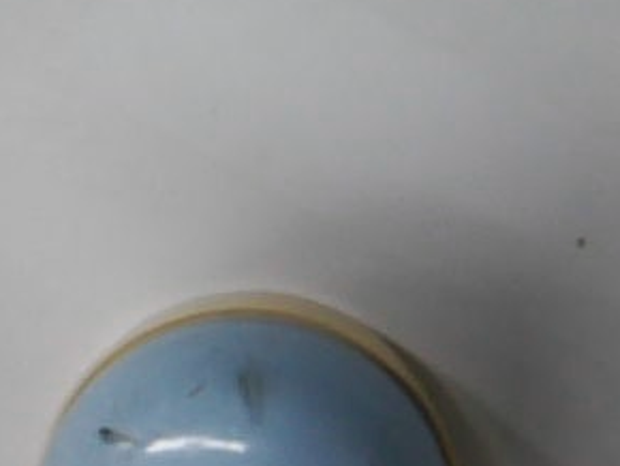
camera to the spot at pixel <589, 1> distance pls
It's roughly 162 mm from the lens.
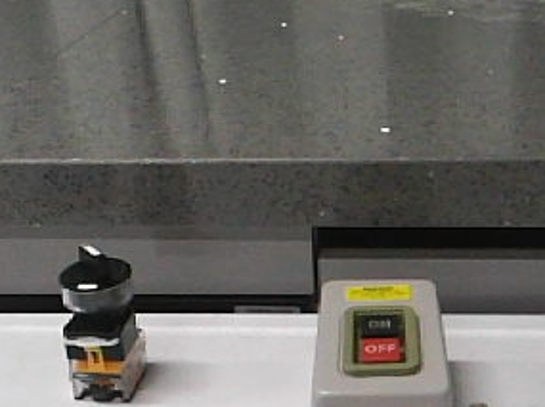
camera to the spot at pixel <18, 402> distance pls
It's roughly 471 mm from the lens.
